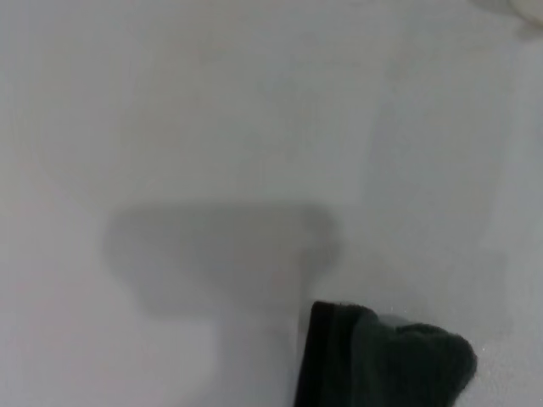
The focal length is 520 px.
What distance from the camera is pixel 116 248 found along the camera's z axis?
239 mm

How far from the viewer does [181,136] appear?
24.9cm

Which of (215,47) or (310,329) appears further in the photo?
(215,47)

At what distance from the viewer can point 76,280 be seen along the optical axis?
0.775ft

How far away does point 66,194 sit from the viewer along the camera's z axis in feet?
0.804

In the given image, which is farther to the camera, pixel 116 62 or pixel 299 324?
pixel 116 62

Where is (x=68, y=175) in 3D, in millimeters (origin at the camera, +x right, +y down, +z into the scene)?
(-94, -14, 247)

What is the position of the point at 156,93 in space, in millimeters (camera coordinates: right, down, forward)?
(-54, -55, 254)

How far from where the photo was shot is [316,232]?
23.6cm

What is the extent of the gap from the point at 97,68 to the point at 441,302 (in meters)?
0.197

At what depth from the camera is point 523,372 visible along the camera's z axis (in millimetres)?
220

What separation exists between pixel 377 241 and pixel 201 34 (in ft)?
0.440

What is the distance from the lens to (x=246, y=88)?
0.253 metres

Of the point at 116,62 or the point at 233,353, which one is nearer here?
the point at 233,353

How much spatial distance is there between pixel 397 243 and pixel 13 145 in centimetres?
18.7

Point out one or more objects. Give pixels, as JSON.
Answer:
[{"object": "rag", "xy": [382, 360]}]

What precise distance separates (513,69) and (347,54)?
0.259ft

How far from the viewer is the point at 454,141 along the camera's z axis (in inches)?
9.56
